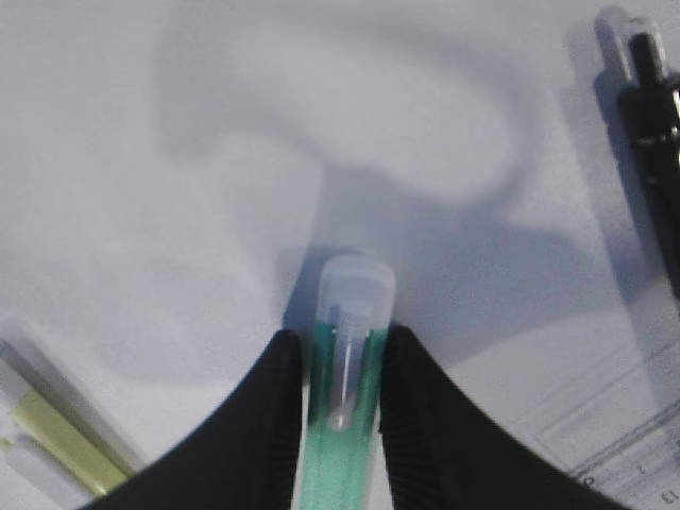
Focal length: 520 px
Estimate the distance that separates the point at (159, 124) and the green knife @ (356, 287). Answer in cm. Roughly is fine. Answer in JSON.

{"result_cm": 5}

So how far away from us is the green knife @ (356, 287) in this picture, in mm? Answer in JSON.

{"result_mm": 106}

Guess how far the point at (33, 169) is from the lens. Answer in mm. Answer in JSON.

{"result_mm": 114}

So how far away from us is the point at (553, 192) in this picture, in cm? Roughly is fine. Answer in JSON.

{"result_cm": 10}

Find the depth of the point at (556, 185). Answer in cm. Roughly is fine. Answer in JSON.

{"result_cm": 10}

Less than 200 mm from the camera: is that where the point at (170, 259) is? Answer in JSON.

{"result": true}

